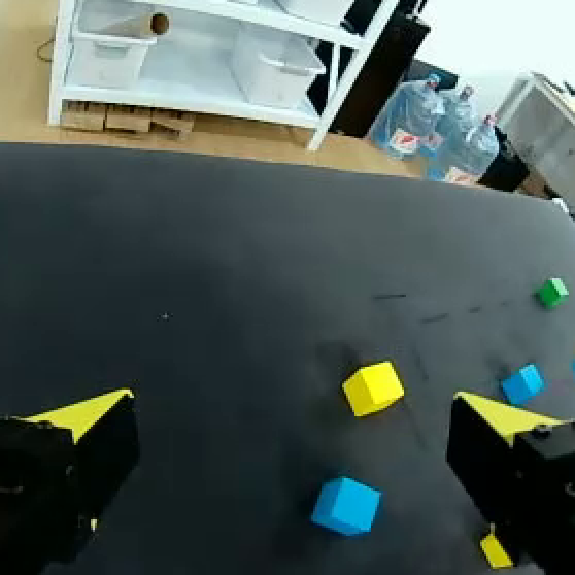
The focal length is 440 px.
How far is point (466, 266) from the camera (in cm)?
50.5
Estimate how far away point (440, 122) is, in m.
2.06
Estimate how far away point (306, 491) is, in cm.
25.6
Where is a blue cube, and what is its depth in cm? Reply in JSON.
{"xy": [347, 503], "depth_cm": 23.2}
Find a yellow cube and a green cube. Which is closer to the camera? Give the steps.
Yellow cube: at (376, 386), depth ≈ 30.2 cm
Green cube: at (553, 291), depth ≈ 51.6 cm
Comparison: 30.2 < 51.6
Answer: yellow cube
